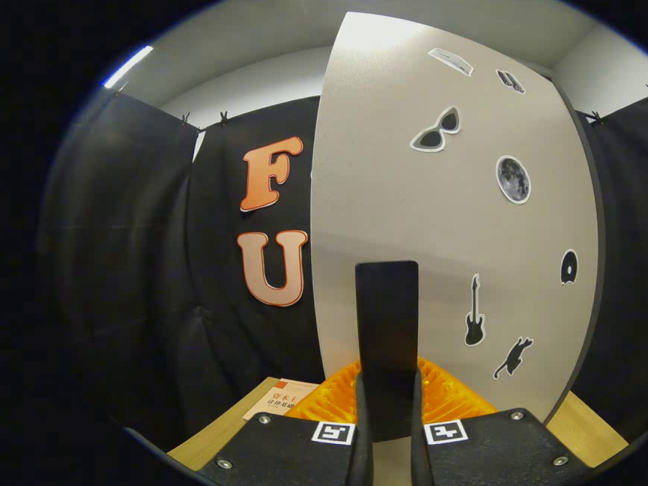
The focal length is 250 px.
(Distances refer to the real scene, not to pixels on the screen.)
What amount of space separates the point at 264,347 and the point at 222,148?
3.243ft

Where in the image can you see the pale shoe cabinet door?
(427, 225)

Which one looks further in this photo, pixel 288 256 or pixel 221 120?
pixel 221 120

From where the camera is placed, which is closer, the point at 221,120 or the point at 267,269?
the point at 267,269

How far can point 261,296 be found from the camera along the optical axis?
84.3cm

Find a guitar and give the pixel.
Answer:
(474, 311)

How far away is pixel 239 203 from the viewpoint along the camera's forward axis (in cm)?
91.9

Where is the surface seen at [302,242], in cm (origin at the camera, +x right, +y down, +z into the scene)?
(-7.0, -0.3, 78.1)

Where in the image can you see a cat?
[513,356]

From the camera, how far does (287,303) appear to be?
79.8 cm

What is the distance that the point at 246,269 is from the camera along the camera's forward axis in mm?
874

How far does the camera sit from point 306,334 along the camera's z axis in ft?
2.515

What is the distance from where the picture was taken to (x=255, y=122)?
96.6cm

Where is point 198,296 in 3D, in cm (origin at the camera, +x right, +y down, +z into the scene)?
(-54.5, 23.9, 91.5)

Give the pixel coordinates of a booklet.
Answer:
(283, 399)

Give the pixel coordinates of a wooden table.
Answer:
(588, 427)

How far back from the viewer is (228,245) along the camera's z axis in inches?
36.17

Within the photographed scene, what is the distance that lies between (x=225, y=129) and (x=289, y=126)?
41.6 centimetres

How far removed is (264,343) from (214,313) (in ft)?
0.828

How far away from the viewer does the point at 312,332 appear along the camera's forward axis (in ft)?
2.488

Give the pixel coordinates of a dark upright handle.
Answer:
[386, 329]

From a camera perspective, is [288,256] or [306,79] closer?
[288,256]

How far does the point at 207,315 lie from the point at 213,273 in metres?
0.198
